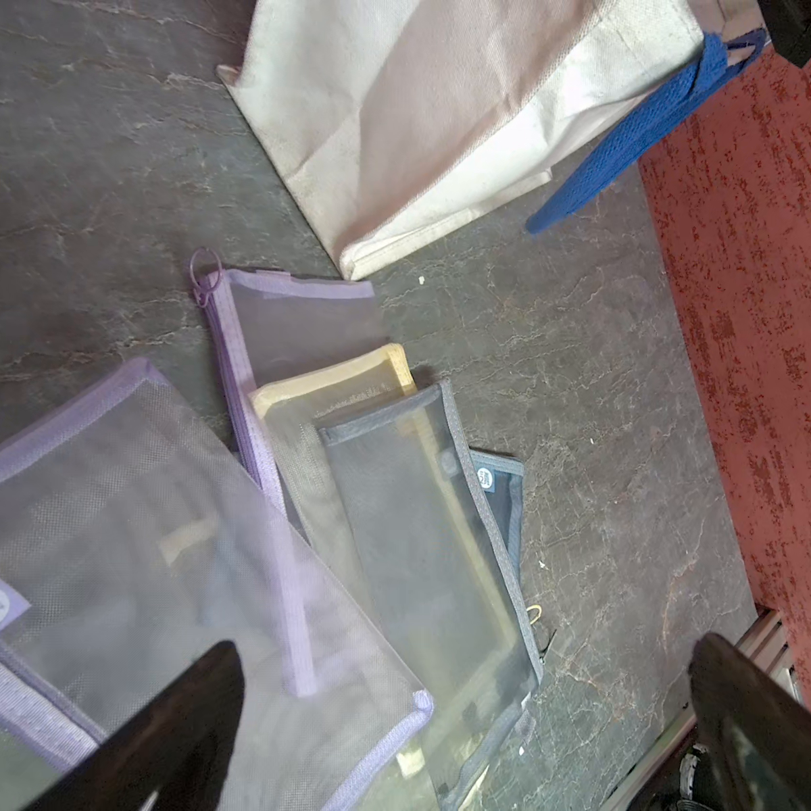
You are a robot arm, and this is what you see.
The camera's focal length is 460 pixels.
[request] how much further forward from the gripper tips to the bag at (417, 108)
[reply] About 9.1 inches, forward only.
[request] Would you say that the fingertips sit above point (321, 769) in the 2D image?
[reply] Yes.
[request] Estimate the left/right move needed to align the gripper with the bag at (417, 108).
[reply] Looks like 1.1 inches left.
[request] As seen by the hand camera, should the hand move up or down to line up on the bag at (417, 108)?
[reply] Up from the camera's view.
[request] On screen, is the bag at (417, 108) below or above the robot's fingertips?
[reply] In the photo, the bag at (417, 108) is above the robot's fingertips.
